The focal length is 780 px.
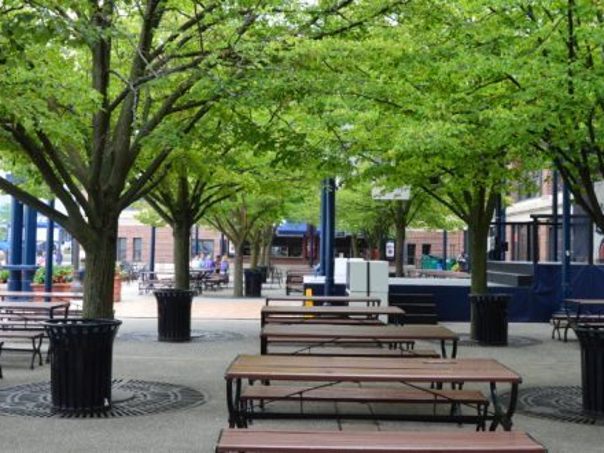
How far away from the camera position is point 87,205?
8.62 meters

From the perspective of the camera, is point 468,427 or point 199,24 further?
point 199,24

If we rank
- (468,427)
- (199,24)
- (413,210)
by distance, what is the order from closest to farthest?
(468,427)
(199,24)
(413,210)

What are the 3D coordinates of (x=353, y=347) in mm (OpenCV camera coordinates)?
(671, 1590, 10288)

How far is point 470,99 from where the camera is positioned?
978 centimetres

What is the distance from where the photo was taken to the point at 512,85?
401 inches

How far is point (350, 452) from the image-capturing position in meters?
3.91

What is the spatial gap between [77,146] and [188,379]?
3.39 meters

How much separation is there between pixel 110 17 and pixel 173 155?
238cm

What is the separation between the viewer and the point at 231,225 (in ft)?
95.7

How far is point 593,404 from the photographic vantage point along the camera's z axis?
8117 millimetres

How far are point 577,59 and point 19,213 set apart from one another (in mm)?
14589

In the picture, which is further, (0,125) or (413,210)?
(413,210)

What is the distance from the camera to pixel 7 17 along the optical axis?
7649mm

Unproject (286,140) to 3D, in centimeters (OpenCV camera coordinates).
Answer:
(-20, -109, 993)

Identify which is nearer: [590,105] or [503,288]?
[590,105]

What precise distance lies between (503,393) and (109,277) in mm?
4813

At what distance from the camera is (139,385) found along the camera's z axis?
9.60 m

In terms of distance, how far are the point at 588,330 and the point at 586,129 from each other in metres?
2.16

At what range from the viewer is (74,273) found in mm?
29922

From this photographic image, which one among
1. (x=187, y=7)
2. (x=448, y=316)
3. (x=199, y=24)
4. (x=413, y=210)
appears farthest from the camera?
(x=413, y=210)

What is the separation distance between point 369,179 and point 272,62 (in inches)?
173

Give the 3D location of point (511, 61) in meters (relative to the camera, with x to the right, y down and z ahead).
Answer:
(2.13, -1.69, 8.10)
